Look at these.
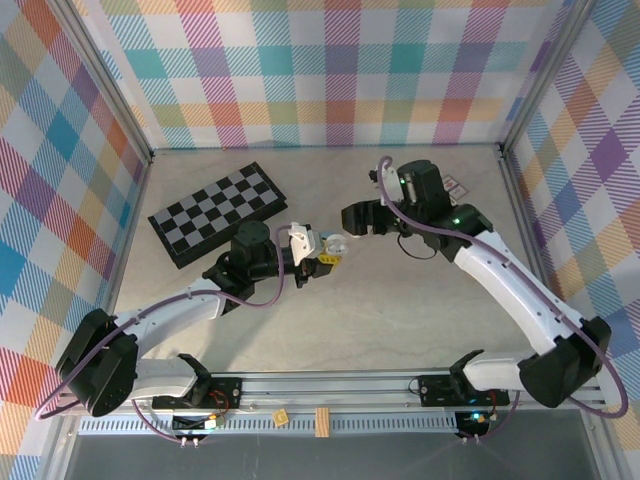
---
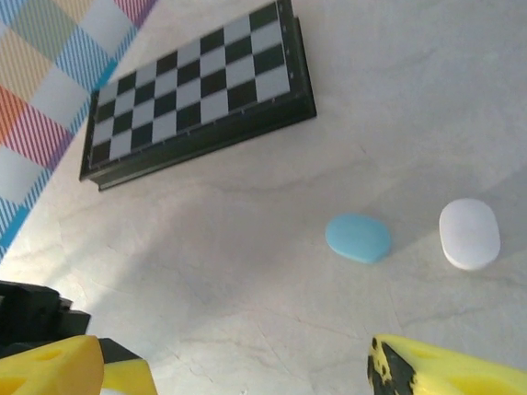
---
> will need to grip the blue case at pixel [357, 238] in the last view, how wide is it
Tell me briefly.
Maybe 6.0 centimeters.
